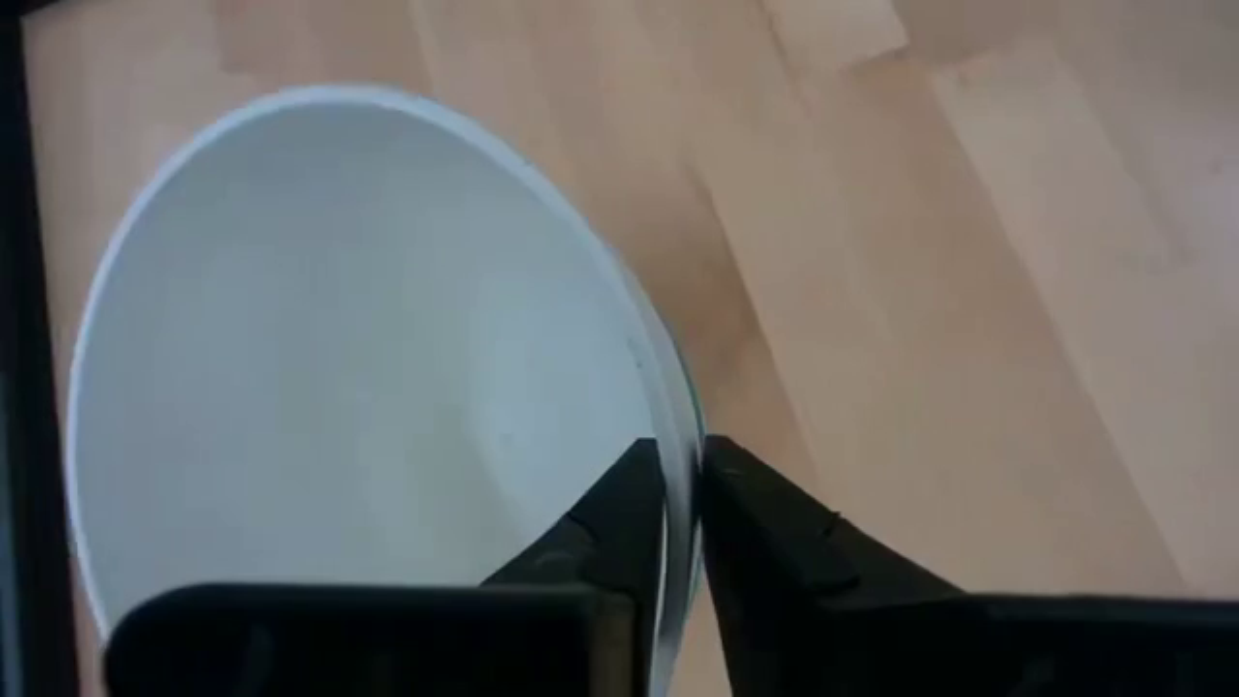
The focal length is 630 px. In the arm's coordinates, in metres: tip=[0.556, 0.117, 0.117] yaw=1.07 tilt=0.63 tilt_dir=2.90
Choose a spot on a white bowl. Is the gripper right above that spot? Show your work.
White bowl: pixel (376, 364)
Spot straight below the gripper: (716, 489)
Offset right in the picture ~ -0.079 m
Offset up in the picture ~ 0.027 m
Picture right, in the arm's axes = (cos(yaw), sin(yaw)) = (cos(1.07), sin(1.07)) = (0.480, 0.877)
Picture up, in the arm's axes = (-sin(yaw), cos(yaw)) = (-0.877, 0.480)
Move = offset right * picture right + offset up * picture up = -0.079 * (0.480, 0.877) + 0.027 * (-0.877, 0.480) = (-0.062, -0.056) m
Goal = tip + move = (0.556, 0.117) + (-0.062, -0.056) = (0.494, 0.061) m
Distance to move = sqrt((-0.062)**2 + (-0.056)**2) = 0.084 m
Lined up (within 0.02 m)? 0.084 >= 0.02, so no
